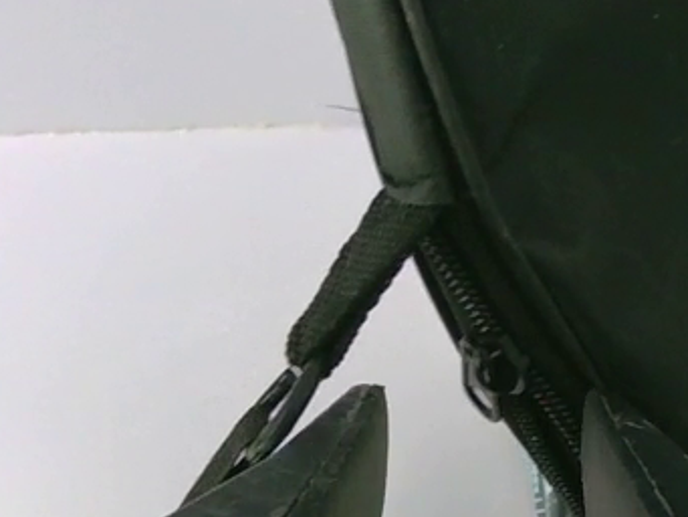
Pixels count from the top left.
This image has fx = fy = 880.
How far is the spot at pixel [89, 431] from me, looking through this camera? ~74cm
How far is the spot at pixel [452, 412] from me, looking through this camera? ~76cm
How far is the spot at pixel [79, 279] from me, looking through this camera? ~79cm
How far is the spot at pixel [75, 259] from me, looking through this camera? ~79cm
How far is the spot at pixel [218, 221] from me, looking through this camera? ~81cm
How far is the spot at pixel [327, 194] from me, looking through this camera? ~83cm
